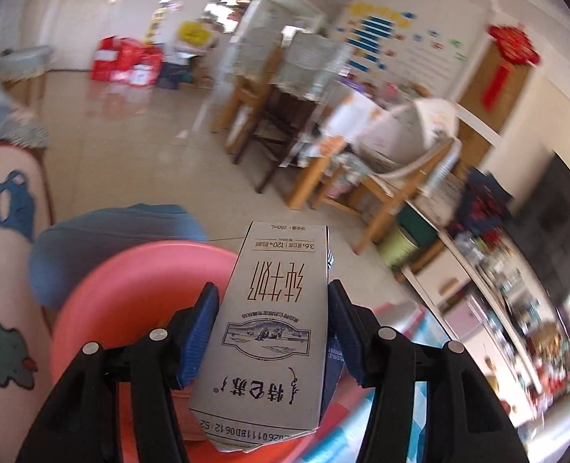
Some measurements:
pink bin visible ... Yep
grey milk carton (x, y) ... x=273, y=323
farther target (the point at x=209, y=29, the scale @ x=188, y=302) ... Not in view
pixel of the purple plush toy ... Not visible
